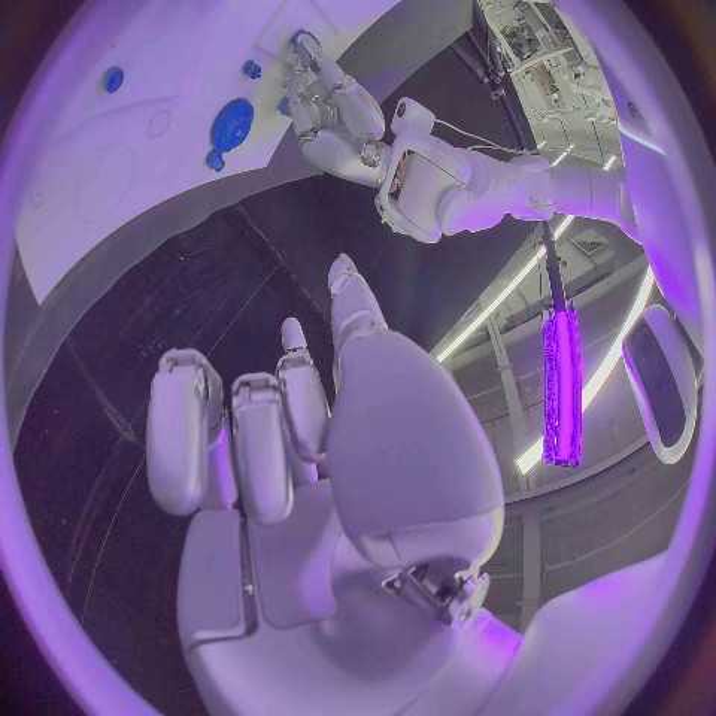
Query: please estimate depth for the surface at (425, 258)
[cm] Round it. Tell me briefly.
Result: 109 centimeters, roughly.
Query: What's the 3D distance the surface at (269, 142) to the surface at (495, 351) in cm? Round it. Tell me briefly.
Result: 296 centimeters or so.
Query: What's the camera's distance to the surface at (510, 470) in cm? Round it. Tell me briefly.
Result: Looks like 175 centimeters.
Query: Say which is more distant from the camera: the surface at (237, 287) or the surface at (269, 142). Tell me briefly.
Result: The surface at (237, 287) is further away.
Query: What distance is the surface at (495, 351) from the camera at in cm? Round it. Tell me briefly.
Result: It's roughly 232 centimeters from the lens.
